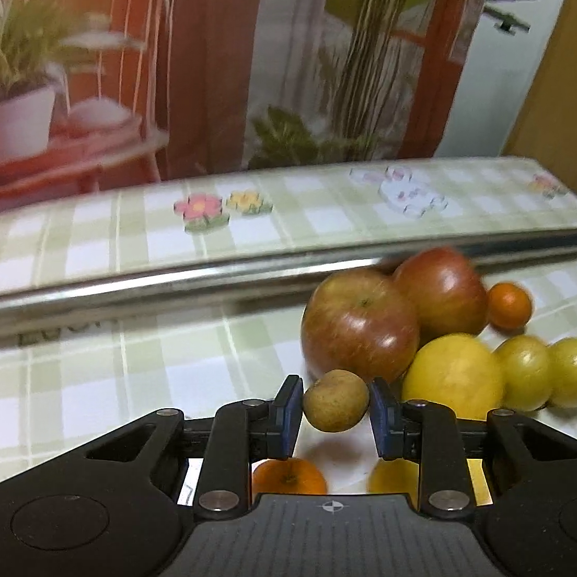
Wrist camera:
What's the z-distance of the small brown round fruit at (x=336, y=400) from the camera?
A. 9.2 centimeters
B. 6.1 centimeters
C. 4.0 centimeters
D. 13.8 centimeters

D

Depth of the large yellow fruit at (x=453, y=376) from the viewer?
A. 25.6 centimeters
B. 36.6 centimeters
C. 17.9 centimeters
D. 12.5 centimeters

C

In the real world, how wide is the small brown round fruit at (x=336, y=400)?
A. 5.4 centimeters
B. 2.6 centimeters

B

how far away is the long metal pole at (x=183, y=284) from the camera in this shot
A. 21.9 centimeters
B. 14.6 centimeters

A

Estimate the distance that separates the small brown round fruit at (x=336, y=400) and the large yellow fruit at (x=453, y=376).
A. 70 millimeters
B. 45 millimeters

A

